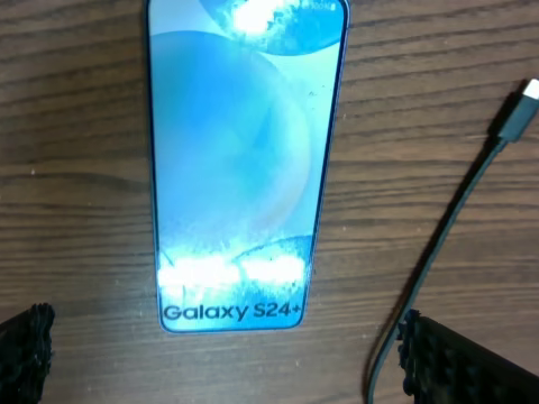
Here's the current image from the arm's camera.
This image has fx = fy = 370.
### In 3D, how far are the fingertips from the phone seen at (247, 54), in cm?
It's 9.9 cm.

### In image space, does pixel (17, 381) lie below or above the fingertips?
In the frame, pixel (17, 381) is below the fingertips.

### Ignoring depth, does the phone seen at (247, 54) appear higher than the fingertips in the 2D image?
Yes.

